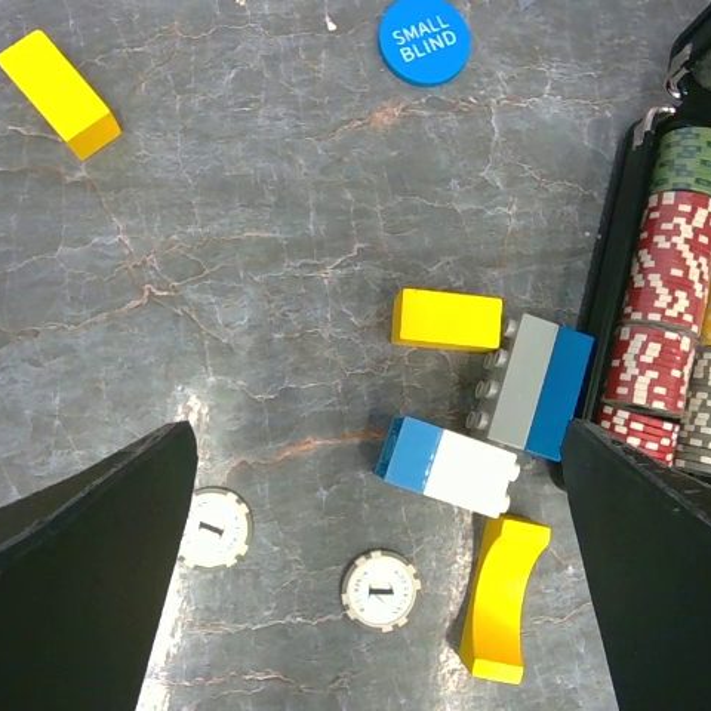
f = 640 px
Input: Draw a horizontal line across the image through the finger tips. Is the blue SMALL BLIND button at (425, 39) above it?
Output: yes
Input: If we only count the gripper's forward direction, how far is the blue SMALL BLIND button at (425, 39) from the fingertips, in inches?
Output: 10.6
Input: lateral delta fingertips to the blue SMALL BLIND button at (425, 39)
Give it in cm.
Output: right by 2.4
